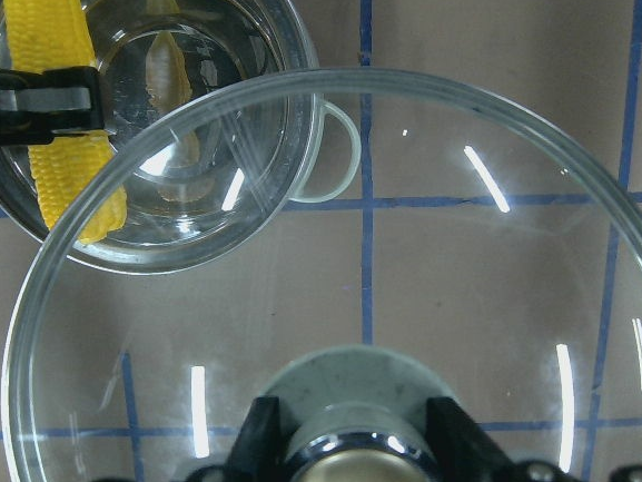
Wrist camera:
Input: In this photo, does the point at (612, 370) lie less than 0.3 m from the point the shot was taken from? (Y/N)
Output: N
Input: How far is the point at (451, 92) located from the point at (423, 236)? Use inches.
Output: Roughly 12.7 in.
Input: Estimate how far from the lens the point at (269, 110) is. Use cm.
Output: Its depth is about 36.7 cm.
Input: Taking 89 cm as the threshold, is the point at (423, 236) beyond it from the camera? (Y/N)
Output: N
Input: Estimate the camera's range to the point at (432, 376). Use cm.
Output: Its depth is about 15.1 cm.
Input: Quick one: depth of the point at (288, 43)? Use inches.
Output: About 13.3 in from the camera.
